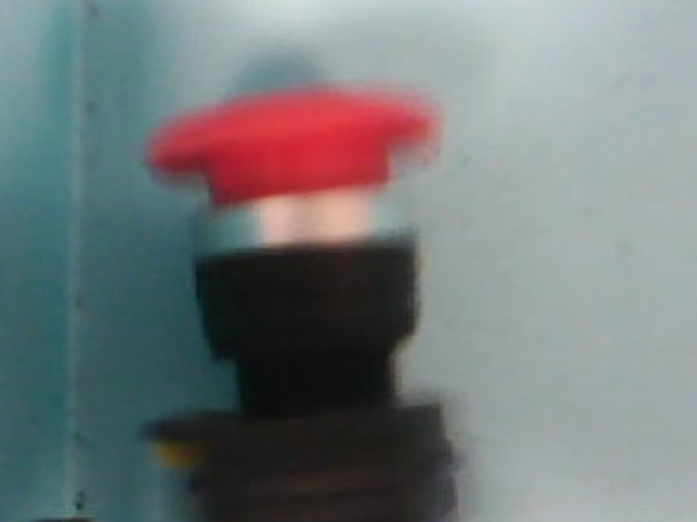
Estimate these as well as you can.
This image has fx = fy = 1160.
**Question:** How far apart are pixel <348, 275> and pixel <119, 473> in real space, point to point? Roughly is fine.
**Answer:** 51mm

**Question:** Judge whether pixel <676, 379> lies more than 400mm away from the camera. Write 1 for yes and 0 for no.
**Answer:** 0

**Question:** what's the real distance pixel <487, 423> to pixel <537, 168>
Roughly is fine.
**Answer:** 43mm

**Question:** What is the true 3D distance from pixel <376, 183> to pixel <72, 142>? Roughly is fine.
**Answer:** 50mm

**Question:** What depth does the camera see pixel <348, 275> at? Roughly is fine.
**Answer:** 168mm

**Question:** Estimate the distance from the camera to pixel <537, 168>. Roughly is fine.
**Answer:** 193mm

